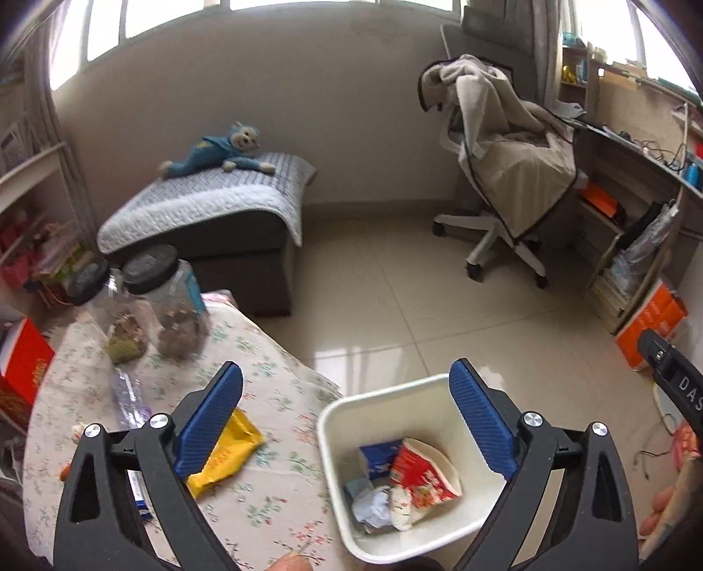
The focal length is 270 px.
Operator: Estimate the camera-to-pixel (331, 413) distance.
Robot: ~322 mm
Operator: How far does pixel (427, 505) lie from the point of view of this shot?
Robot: ~352 mm
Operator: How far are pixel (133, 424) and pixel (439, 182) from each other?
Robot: ~1434 mm
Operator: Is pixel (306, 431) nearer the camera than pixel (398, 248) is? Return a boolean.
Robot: True
